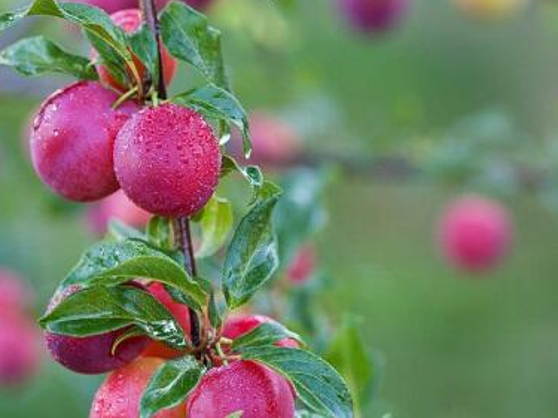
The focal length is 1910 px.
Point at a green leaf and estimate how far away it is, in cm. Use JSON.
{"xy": [113, 314], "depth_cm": 64.2}
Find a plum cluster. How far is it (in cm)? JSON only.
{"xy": [125, 145], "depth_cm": 63.6}
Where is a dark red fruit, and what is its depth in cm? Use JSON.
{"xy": [78, 140], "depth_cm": 65.9}
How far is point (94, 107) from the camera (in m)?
0.662
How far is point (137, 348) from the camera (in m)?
0.663
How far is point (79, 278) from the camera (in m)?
0.643
